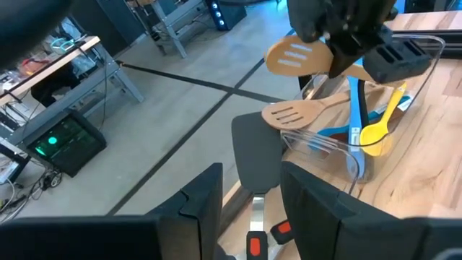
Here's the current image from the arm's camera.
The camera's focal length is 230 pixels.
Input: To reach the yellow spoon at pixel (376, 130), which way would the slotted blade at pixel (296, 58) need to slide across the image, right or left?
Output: Right
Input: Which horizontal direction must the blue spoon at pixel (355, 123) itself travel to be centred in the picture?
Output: Left
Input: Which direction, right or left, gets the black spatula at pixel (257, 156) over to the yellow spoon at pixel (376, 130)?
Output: Right
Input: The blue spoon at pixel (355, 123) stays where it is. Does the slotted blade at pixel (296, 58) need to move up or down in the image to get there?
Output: Down
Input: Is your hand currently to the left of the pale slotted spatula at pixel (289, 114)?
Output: Yes
